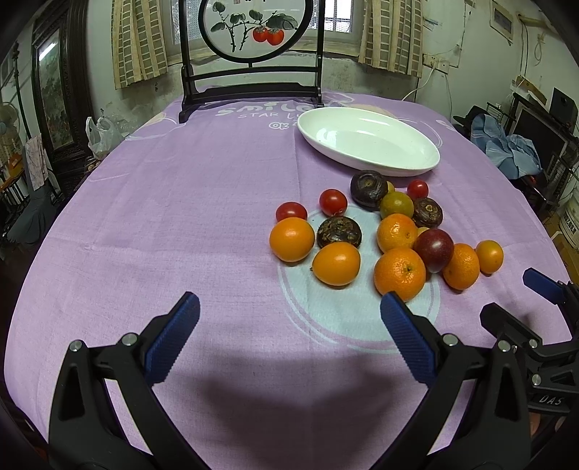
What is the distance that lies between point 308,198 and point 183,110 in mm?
446

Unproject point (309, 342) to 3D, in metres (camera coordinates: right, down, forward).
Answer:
(0.015, 0.082, 0.147)

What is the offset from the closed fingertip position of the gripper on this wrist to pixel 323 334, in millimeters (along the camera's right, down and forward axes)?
(26, 43, 21)

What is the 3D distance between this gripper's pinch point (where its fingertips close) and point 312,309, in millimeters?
48

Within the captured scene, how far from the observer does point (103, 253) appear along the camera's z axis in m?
0.19

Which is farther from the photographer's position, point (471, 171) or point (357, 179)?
point (471, 171)

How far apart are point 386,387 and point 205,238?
0.678ft

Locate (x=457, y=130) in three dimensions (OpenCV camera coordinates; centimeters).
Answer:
(107.0, -62.9, 100.4)

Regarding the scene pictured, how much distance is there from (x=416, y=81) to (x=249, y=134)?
1.15m

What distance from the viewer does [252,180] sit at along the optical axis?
0.900 ft

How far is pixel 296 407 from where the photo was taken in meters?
0.11

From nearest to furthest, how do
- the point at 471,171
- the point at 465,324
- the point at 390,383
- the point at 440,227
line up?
the point at 390,383 → the point at 465,324 → the point at 440,227 → the point at 471,171

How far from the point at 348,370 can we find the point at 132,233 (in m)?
0.26

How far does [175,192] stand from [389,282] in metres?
0.26

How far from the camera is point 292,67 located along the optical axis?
0.44 m

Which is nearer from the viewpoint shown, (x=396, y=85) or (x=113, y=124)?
(x=113, y=124)

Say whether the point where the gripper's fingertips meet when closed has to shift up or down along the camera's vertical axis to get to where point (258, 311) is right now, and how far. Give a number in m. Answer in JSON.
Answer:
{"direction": "down", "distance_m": 0.029}

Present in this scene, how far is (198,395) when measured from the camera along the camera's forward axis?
0.12m

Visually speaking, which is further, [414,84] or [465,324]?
[414,84]

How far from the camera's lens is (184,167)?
297 millimetres

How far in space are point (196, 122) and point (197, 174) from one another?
23.8 cm

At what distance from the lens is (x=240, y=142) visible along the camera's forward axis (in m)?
0.35

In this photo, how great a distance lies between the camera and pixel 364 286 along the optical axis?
17.9cm

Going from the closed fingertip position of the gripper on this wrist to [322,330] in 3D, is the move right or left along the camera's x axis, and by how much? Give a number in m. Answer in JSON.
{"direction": "right", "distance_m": 0.026}

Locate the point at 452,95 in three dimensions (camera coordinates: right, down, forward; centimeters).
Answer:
(100.8, -82.8, 89.5)

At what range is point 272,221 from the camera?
0.23 metres

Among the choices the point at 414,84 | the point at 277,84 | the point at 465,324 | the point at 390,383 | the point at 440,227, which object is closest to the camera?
the point at 390,383
